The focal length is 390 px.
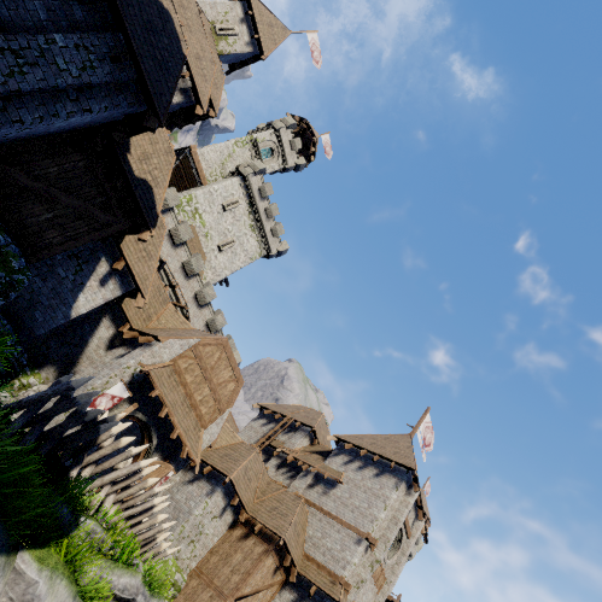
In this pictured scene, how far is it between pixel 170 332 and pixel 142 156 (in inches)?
361

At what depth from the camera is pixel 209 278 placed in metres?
43.1

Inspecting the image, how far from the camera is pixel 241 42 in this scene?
26.4 metres

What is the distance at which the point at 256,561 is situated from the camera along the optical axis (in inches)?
793

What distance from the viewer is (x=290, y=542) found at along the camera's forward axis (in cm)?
2123

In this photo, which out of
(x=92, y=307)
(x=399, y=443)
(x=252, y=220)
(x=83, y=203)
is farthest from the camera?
(x=252, y=220)

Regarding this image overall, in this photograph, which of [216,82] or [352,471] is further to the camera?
[352,471]

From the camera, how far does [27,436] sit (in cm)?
896

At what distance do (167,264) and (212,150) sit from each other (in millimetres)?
19024

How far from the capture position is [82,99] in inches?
366

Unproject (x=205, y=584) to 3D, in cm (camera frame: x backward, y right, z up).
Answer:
(-1984, -477, -1440)

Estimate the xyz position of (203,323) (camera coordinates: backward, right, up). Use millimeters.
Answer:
(-36795, -9049, -2168)

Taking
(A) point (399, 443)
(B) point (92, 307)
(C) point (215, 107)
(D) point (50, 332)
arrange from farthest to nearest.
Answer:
(A) point (399, 443), (C) point (215, 107), (D) point (50, 332), (B) point (92, 307)

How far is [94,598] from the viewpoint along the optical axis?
830cm

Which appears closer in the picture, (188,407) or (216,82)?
(188,407)

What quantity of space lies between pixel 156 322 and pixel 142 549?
10924 mm

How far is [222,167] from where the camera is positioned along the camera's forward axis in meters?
45.8

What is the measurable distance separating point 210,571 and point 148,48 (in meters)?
23.0

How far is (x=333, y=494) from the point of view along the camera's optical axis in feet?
85.5

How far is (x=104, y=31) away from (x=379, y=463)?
2730 cm

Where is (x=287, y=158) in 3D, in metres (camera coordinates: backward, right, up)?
(-52.57, -1.62, 19.29)

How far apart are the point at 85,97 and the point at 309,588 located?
24469mm

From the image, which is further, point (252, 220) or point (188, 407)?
point (252, 220)
